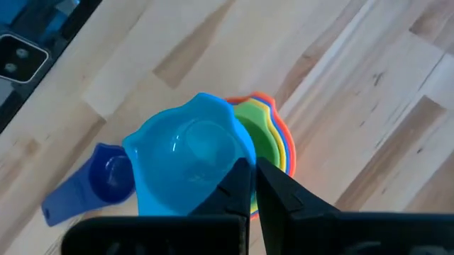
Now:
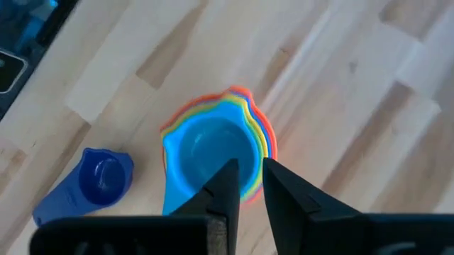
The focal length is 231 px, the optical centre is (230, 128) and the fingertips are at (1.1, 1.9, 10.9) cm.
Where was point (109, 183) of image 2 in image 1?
[119, 180]
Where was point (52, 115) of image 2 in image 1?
[69, 109]
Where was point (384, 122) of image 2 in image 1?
[408, 141]
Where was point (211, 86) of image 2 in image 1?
[229, 89]
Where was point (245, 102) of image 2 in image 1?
[268, 108]
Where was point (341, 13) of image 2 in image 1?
[369, 23]
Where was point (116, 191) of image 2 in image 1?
[125, 189]
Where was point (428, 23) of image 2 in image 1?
out of view
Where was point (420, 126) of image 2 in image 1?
[449, 146]
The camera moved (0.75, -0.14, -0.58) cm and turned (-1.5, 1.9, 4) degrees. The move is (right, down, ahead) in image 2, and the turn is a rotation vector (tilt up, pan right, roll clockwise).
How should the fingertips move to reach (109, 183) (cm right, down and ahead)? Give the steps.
In image 1: (119, 180)
Lens distortion: small
Corrected for the turn = (119, 180) rotated by (1.5, -1.9, -4) degrees = (114, 182)
Disparity in x = 114 - 109 = 5 px, too small to triangulate
Estimated depth ≈ 22.2 cm
Right of the camera ≈ -11.8 cm
Down from the camera ≈ 5.4 cm
From the fingertips = (right, down, depth) - fingertips = (-11.8, 5.4, 22.2) - (1.1, 1.9, 10.9) = (-12.9, 3.5, 11.3) cm
Between the fingers? no
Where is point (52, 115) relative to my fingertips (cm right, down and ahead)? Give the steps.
In image 1: (69, 109)
Lens distortion: small
Corrected for the turn = (69, 109) rotated by (1.5, -1.9, -4) degrees = (56, 114)
Disparity in x = 56 - 52 = 4 px, too small to triangulate
Estimated depth ≈ 24.5 cm
Right of the camera ≈ -19.1 cm
Down from the camera ≈ -1.3 cm
From the fingertips = (right, down, depth) - fingertips = (-19.1, -1.3, 24.5) - (1.1, 1.9, 10.9) = (-20.2, -3.2, 13.6) cm
Between the fingers? no
